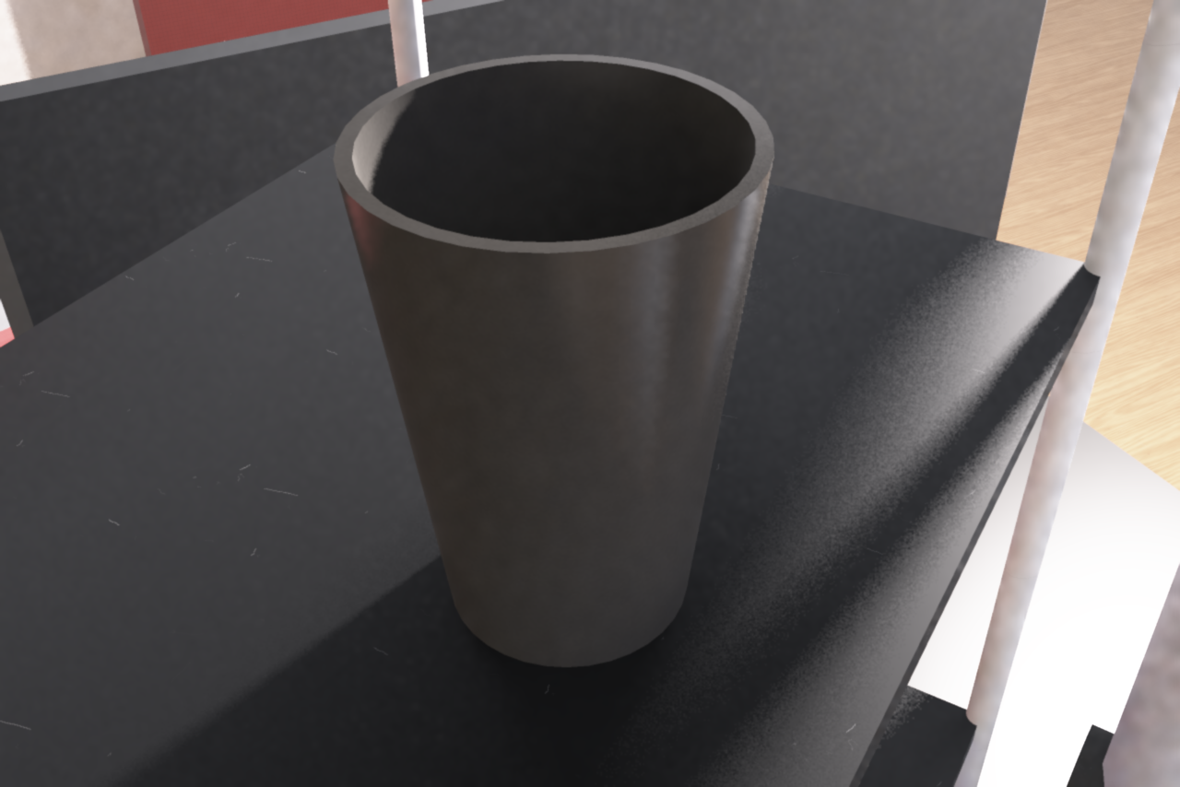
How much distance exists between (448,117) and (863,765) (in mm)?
144

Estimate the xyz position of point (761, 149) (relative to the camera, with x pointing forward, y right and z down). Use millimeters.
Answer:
(203, 28, -40)

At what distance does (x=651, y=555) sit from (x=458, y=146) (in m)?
0.085

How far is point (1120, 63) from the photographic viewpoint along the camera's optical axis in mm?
3767

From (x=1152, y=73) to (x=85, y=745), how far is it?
0.973 feet

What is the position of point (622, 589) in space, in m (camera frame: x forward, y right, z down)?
(0.236, 0.006, 0.037)

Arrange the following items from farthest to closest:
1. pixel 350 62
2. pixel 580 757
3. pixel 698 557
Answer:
1. pixel 350 62
2. pixel 698 557
3. pixel 580 757

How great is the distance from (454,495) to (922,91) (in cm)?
74.6

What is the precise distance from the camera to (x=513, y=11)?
0.698 meters

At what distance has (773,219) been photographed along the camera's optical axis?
390 millimetres

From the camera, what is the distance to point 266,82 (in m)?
0.651

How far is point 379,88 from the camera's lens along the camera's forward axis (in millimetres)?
684

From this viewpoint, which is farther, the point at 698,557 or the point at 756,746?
the point at 698,557

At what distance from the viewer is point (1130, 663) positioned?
2.565 ft

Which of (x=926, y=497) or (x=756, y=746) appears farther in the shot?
(x=926, y=497)

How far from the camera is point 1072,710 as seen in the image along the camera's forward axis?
0.754 metres

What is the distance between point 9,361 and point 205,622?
0.394ft

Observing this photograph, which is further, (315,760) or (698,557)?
(698,557)

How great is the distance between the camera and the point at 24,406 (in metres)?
0.319

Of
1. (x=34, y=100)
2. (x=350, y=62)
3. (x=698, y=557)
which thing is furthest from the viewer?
(x=350, y=62)

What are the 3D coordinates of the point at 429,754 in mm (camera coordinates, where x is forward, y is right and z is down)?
(233, -30, 67)

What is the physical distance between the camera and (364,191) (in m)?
0.194

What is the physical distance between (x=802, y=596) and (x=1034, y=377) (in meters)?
0.103
